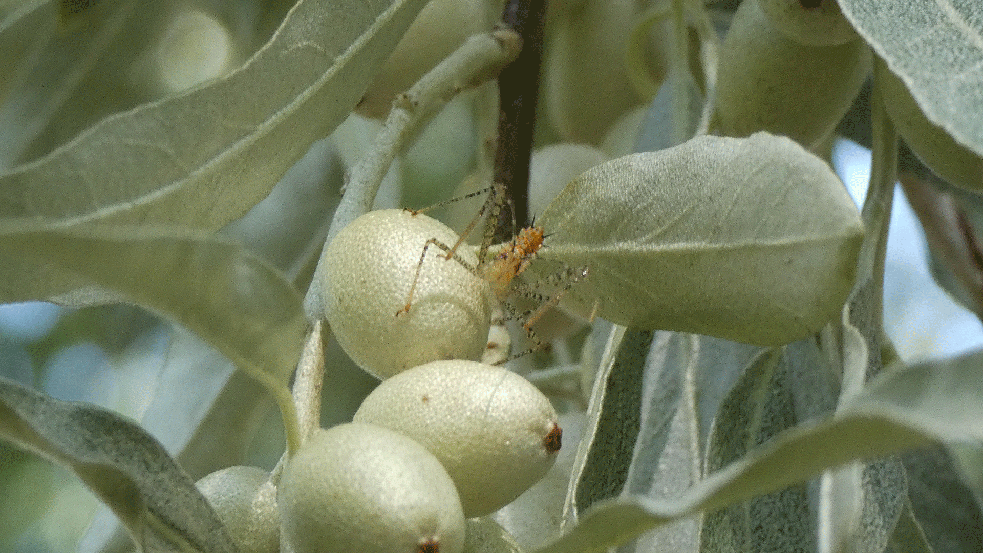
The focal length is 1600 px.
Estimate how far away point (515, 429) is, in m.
0.097
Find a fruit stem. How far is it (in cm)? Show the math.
Location: (412, 120)
Edges: (304, 309), (498, 29)
Size in the image = √((498 − 304)² + (309 − 29)²) = 341 px
True size ≈ 2.6 cm
Distance = focal length × true size / size in the image = 1600 × 2.6 / 341 = 12.2 cm
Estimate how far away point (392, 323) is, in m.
0.102
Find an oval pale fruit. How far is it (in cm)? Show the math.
Location: (472, 427)
Edges: (381, 384), (551, 465)
Size in the image = √((551 − 381)² + (465 − 384)²) = 188 px
True size ≈ 1.1 cm
Distance = focal length × true size / size in the image = 1600 × 1.1 / 188 = 9.4 cm
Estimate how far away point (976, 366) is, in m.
0.085
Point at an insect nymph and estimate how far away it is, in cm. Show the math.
Location: (504, 264)
Edges: (431, 206), (555, 304)
Size in the image = √((555 − 431)² + (304 − 206)²) = 158 px
True size ≈ 1.2 cm
Distance = focal length × true size / size in the image = 1600 × 1.2 / 158 = 12.2 cm
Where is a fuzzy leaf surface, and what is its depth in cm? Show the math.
Location: (712, 239)
Edges: (543, 227), (859, 245)
Size in the image = √((859 − 543)² + (245 − 227)²) = 317 px
True size ≈ 2.0 cm
Distance = focal length × true size / size in the image = 1600 × 2.0 / 317 = 10.1 cm
